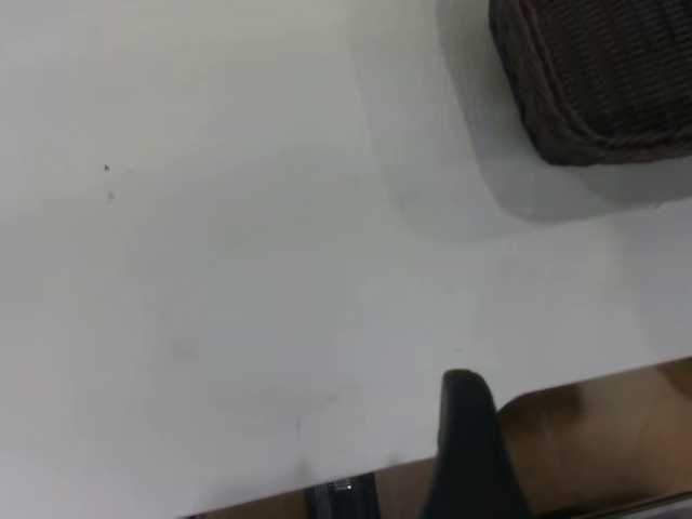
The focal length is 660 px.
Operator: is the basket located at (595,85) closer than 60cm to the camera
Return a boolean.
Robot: true
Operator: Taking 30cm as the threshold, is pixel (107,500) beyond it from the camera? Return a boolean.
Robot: true
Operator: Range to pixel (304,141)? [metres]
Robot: 0.454m
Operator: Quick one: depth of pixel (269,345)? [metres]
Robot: 0.415m
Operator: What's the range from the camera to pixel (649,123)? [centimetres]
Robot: 45.8cm
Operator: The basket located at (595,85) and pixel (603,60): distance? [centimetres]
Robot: 2.2cm
